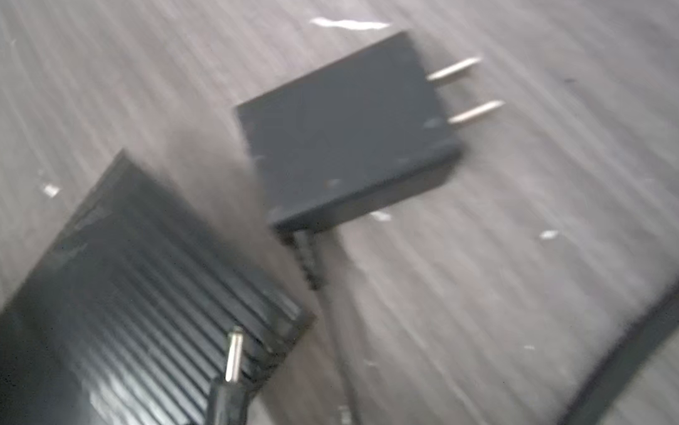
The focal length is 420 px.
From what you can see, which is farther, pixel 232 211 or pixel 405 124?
pixel 232 211

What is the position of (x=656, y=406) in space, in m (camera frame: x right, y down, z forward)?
(0.071, 0.043, 0.118)

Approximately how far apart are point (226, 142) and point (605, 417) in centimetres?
12.1

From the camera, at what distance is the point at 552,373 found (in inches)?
4.69

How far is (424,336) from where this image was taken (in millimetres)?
121

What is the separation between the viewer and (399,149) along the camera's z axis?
0.347ft

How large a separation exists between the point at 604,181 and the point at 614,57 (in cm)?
3.4

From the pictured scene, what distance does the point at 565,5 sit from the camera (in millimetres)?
144

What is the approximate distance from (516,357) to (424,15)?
98 mm

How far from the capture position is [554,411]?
11.7 cm

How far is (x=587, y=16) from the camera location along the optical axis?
0.470 feet

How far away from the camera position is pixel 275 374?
11.7 centimetres

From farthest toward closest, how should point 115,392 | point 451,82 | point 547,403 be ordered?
point 451,82 > point 547,403 > point 115,392

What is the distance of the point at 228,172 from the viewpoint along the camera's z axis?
0.438ft

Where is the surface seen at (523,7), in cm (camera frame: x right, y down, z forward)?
(5.2, -5.7, 14.5)

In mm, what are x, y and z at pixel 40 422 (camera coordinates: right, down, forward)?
(-76, 51, 92)

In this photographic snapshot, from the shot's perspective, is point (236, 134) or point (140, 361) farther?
point (236, 134)

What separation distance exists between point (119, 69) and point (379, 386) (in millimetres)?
133

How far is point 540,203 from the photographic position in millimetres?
130

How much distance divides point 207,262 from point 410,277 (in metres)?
0.057

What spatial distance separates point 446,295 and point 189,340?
7.0 cm

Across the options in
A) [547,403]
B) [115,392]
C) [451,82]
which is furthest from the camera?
[451,82]

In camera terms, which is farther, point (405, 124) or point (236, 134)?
point (236, 134)
